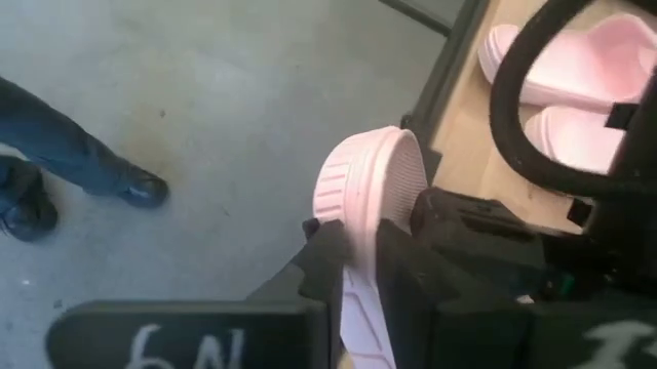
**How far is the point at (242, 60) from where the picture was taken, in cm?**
125.6 cm

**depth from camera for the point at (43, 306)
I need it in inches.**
33.3 in

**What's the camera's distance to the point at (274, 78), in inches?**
49.3 in

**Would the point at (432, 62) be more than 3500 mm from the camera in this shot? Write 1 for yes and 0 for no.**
0

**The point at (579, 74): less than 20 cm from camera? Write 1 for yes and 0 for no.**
0

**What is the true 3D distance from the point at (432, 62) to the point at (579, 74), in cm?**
119.9 cm

